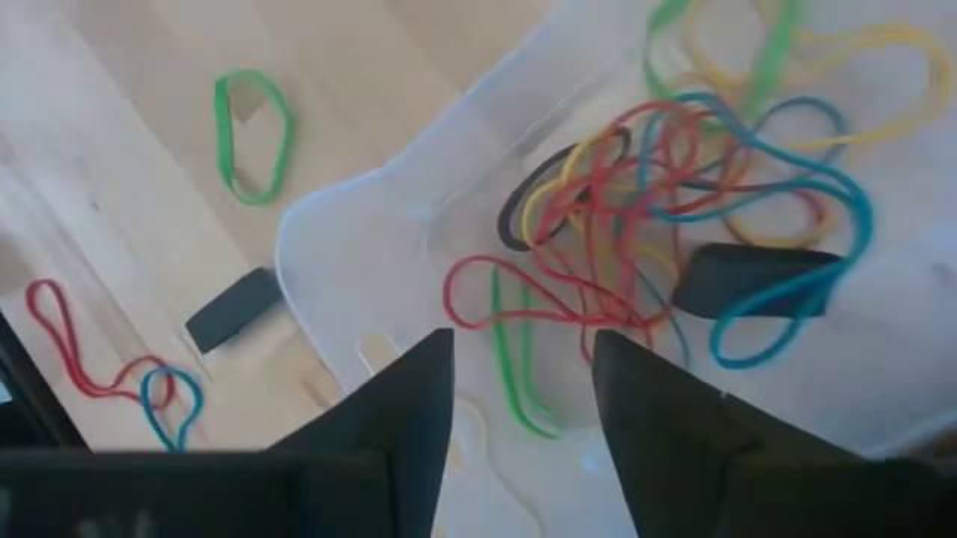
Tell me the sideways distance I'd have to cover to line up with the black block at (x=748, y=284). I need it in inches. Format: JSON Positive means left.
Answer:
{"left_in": -3.0}
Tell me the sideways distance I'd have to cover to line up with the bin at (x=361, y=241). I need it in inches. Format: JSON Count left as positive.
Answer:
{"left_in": 2.7}
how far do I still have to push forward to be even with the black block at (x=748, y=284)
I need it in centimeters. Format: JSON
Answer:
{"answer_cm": 5.1}
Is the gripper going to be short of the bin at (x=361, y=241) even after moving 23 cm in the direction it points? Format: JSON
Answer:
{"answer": false}
